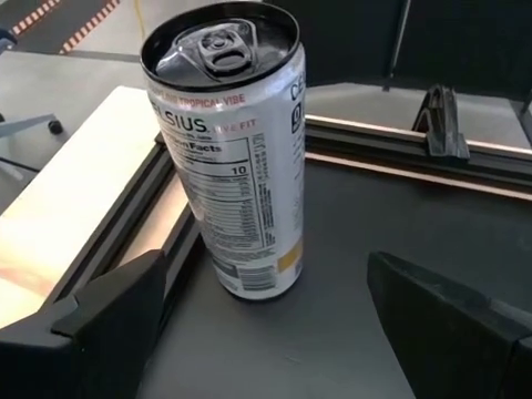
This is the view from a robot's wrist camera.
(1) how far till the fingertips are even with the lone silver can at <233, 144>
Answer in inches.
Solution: 0.9 inches along the approach axis.
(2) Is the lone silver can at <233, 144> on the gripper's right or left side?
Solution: It's left for the lone silver can at <233, 144>.
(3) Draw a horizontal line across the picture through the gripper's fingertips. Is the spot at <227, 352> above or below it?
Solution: The spot at <227, 352> appears below the gripper's fingertips in the picture.
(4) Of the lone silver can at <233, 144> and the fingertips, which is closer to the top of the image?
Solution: The lone silver can at <233, 144> is closer to the top edge than the fingertips.
